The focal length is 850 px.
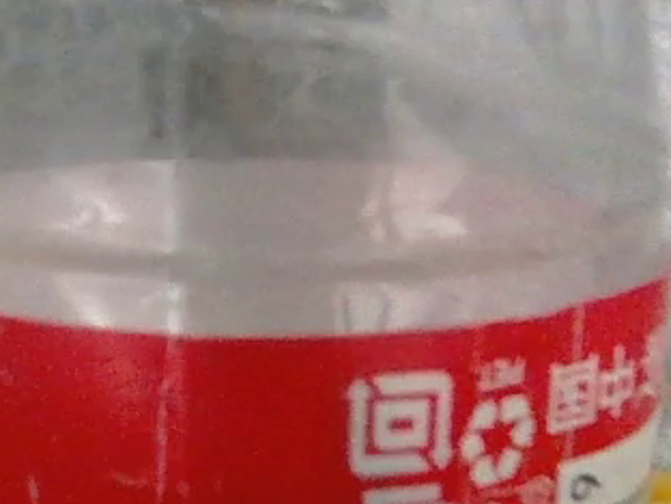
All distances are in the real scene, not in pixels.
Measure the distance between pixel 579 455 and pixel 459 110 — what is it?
54 mm

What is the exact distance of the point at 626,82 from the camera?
0.11 m

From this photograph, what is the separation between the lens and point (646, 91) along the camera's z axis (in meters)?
0.11

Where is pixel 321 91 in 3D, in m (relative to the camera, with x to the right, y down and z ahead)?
(-0.002, -0.019, 0.098)

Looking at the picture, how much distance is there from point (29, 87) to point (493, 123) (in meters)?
0.06

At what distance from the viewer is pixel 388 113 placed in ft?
0.33

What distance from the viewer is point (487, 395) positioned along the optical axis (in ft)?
0.17

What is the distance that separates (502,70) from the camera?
0.10 metres

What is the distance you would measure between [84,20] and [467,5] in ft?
0.15

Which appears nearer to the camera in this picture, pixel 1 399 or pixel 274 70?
pixel 1 399

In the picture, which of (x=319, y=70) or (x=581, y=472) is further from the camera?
(x=319, y=70)

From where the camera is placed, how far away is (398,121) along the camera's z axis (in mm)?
100

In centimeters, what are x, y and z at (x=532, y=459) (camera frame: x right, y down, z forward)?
(1.2, 1.2, 5.4)

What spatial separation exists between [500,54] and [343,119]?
0.070 ft

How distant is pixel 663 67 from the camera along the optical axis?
110 millimetres

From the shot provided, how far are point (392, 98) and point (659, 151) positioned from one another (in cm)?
3.7

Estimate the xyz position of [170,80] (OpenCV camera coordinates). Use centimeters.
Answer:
(-1.9, -2.0, 9.4)

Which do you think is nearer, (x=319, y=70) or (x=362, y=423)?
(x=362, y=423)

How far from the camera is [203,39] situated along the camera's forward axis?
95 millimetres

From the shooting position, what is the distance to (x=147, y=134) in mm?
94
